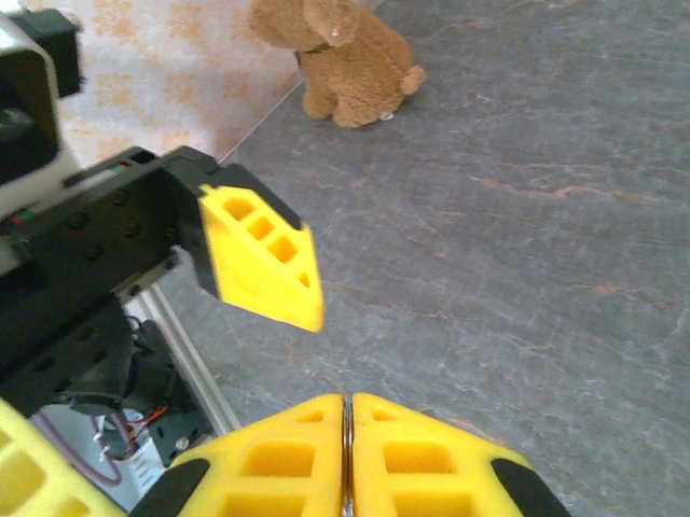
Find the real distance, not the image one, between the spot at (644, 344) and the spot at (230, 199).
36.9cm
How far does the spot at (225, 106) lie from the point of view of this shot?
71.8cm
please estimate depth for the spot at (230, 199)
16.2cm
